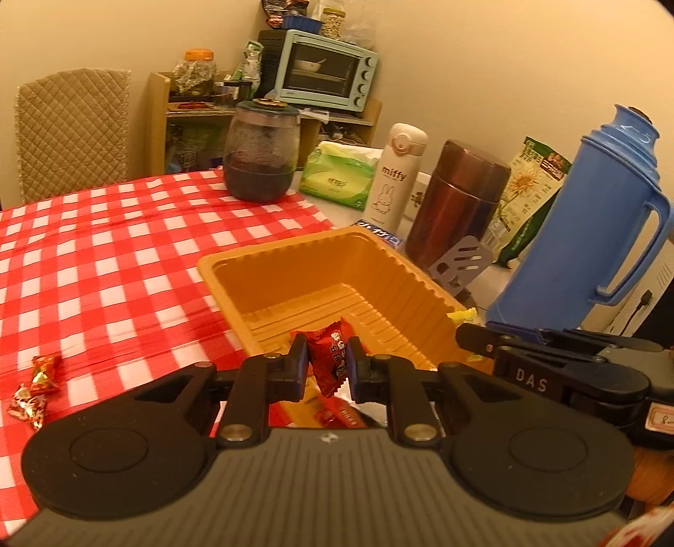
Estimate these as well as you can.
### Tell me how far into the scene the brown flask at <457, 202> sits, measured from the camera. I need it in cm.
The camera is 40.7 centimeters from the brown flask at <457, 202>.

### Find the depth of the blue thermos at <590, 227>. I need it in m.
Approximately 0.254 meters.

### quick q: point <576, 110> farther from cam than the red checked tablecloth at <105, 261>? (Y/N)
Y

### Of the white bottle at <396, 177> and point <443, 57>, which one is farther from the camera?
I think point <443, 57>.

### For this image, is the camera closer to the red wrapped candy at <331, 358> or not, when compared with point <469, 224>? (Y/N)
Y

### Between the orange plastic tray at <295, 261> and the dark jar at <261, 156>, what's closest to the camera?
The orange plastic tray, it seems.

